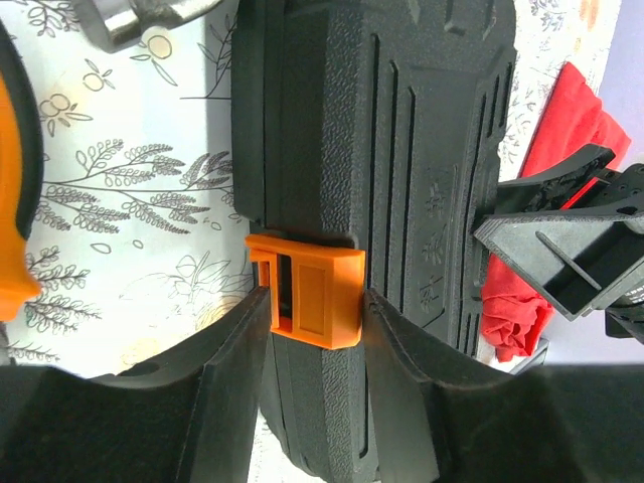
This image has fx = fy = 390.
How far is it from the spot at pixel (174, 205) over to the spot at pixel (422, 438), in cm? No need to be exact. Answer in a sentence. Measured point to point, the spot at pixel (174, 205) and the spot at pixel (422, 438) are 13 cm apart.
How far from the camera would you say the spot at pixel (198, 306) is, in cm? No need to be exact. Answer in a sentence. From the lens, the spot at pixel (198, 306) is about 18 cm away.
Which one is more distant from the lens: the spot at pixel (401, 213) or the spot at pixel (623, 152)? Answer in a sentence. Of the spot at pixel (401, 213) and the spot at pixel (623, 152), the one farther from the camera is the spot at pixel (623, 152).
